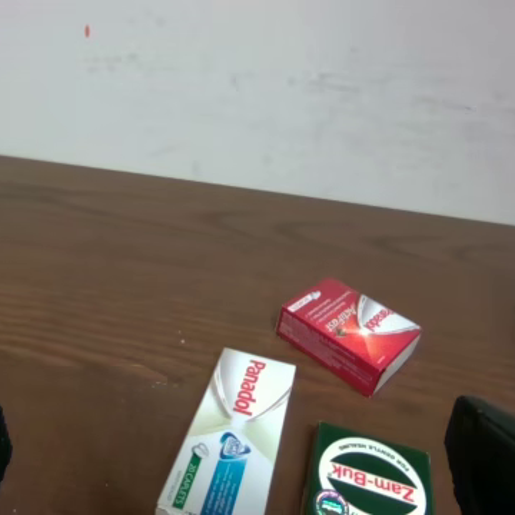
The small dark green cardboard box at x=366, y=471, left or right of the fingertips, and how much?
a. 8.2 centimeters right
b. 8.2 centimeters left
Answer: a
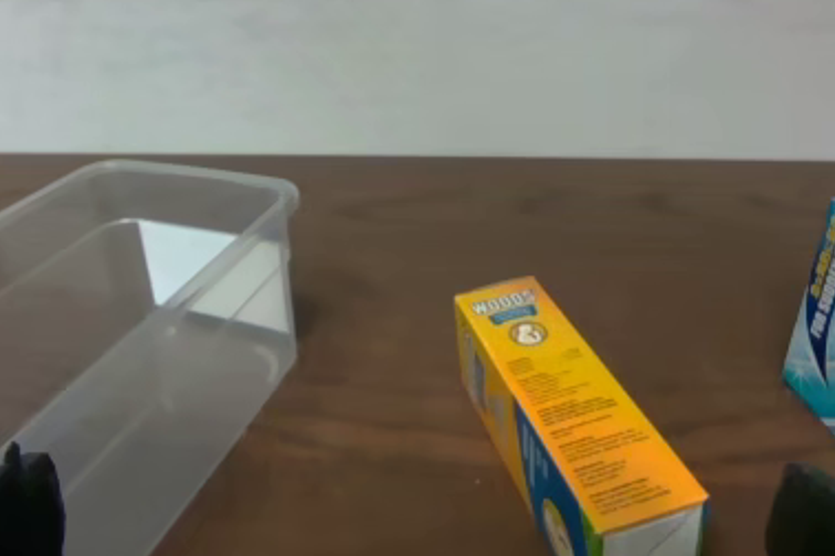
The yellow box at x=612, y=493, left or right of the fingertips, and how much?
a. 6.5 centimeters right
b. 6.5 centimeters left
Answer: a
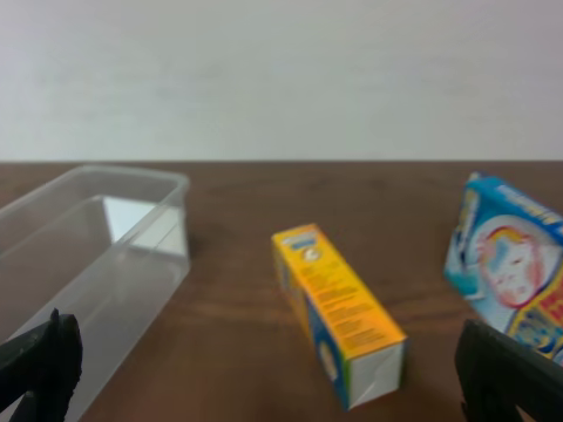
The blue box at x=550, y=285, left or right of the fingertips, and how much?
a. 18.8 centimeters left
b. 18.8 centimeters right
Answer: b
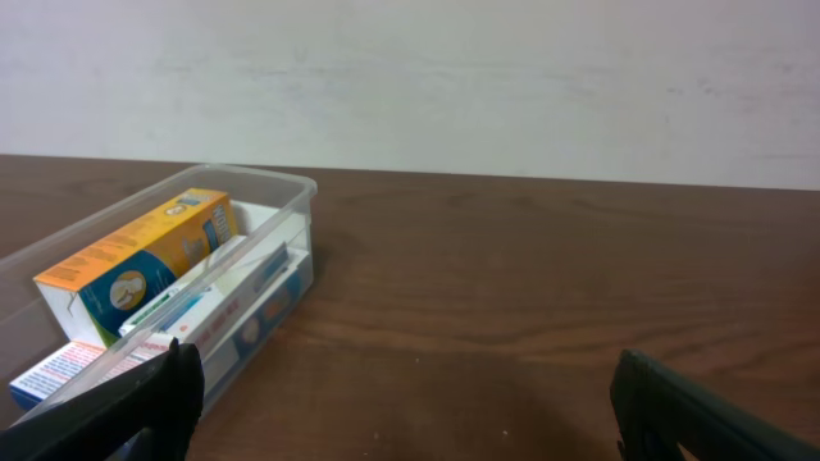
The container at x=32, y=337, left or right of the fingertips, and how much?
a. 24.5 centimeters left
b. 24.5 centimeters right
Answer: a
